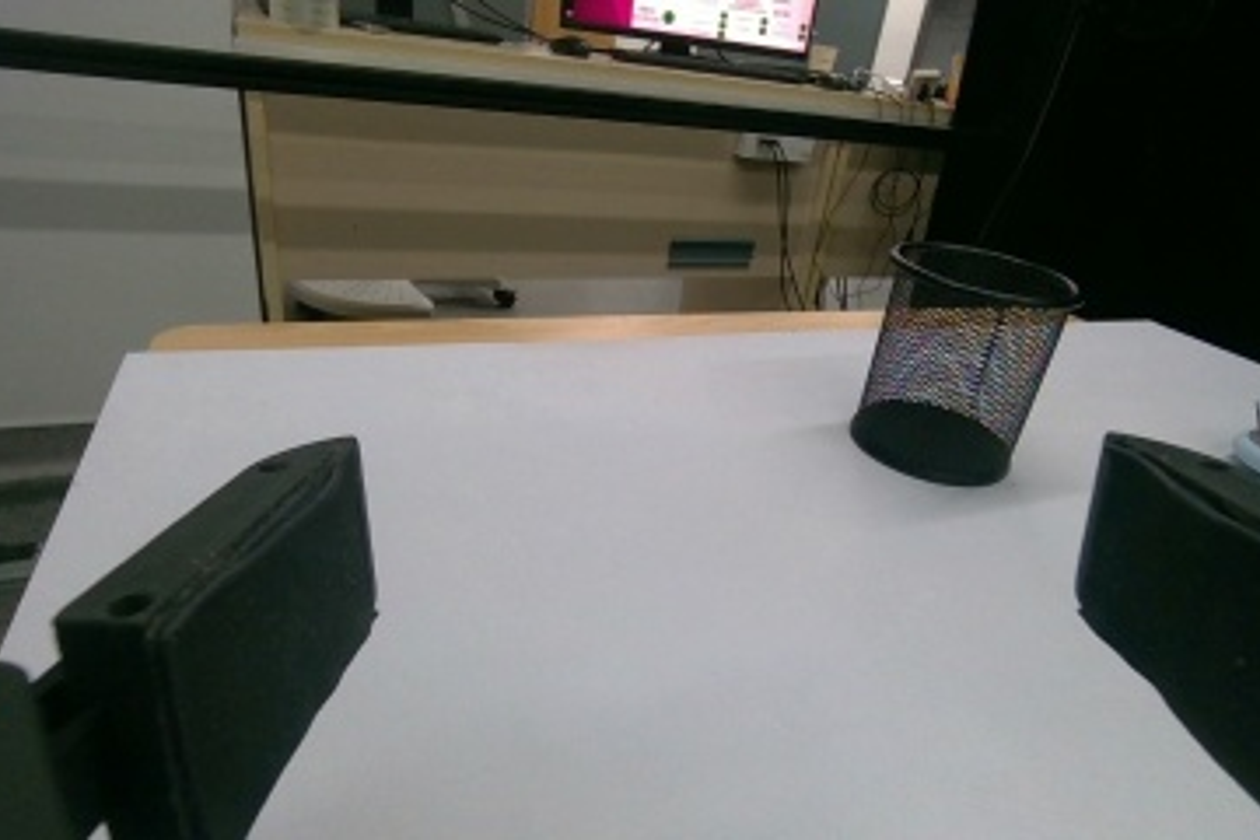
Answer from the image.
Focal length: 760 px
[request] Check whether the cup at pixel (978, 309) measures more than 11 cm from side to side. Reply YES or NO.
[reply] NO
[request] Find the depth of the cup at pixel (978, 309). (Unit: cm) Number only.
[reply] 33
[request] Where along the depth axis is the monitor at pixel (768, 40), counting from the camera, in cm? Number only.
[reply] 181
